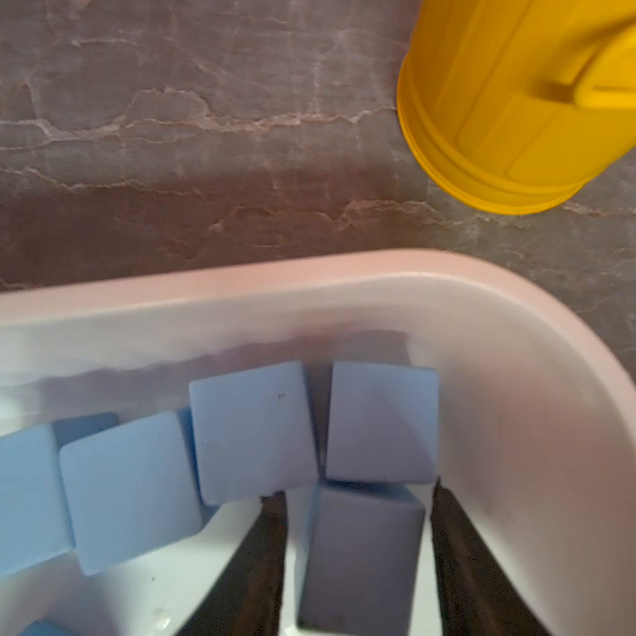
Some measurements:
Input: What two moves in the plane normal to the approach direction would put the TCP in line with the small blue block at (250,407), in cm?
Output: Left by 2.8 cm, up by 2.5 cm.
